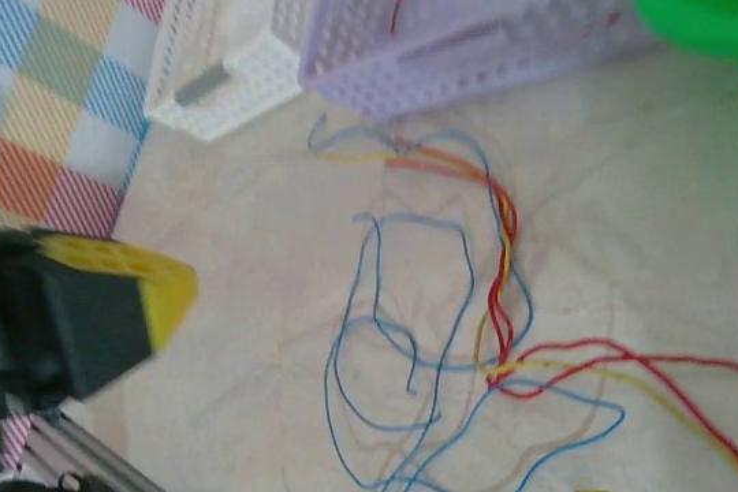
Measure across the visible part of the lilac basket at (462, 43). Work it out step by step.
True size ≈ 22.5 cm
Edge pixels: (304, 53), (625, 53)
Apparent size = 625 − 304 = 321 px
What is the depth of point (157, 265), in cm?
23.5
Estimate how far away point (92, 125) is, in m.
0.77
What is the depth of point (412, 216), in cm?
40.8
